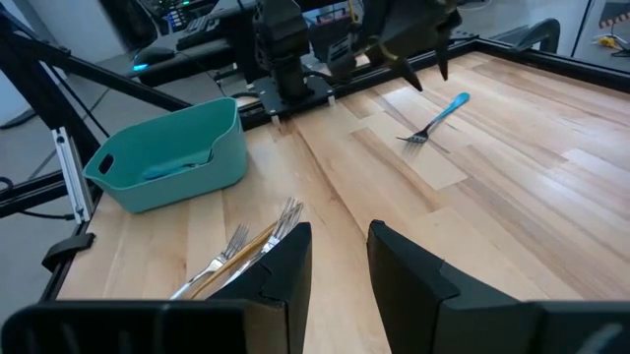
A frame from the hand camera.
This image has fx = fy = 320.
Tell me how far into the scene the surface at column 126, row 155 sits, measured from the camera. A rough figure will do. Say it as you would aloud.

forty-nine centimetres

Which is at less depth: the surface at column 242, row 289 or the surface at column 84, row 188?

the surface at column 242, row 289

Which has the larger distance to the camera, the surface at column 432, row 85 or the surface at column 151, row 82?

the surface at column 151, row 82

